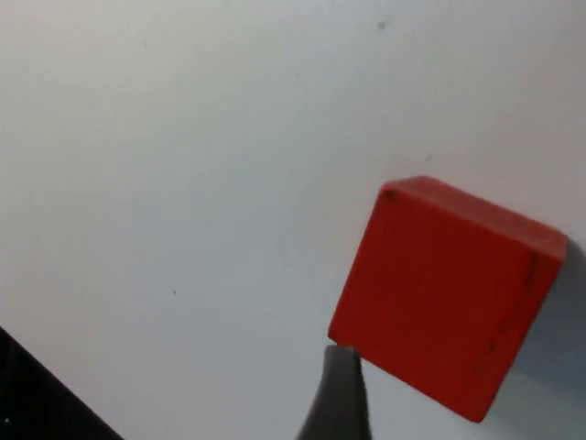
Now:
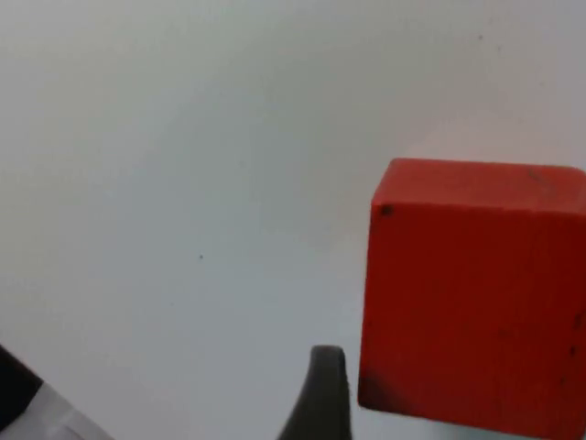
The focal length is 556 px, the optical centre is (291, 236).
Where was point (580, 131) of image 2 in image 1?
[386, 150]
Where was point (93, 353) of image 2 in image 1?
[122, 377]
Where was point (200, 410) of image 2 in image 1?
[194, 414]
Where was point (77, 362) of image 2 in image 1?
[112, 387]
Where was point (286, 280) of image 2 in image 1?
[232, 296]
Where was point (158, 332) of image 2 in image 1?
[159, 353]
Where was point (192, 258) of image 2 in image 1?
[173, 291]
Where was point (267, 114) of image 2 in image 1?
[202, 180]
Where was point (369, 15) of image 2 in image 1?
[247, 105]
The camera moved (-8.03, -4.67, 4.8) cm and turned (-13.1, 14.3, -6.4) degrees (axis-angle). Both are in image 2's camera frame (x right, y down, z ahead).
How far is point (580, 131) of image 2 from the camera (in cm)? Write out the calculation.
Same point in image 1: (386, 150)
Lens distortion: small
Corrected for the turn = (386, 150) rotated by (13.1, -14.3, 6.4) degrees = (264, 19)
Disparity in x = 264 - 580 = -316 px
Pixels from centre = 264 - 291 = -27 px
Depth = (focal length × move right - pixels from centre × move ahead) / disparity = (556 × (-8.03) - (-27) × 4.8) / (-316) = (-4464.68 - (-129.6)) / (-316) = -4335.08 / (-316) = 13.7 cm
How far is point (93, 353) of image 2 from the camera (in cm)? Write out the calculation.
Same point in image 1: (122, 377)
Lens distortion: small
Corrected for the turn = (122, 377) rotated by (13.1, -14.3, 6.4) degrees = (-48, 226)
Disparity in x = -48 - 93 = -141 px
Pixels from centre = -48 - 291 = -339 px
Depth = (focal length × move right - pixels from centre × move ahead) / disparity = (556 × (-8.03) - (-339) × 4.8) / (-141) = (-4464.68 - (-1627.2)) / (-141) = -2837.48 / (-141) = 20.1 cm
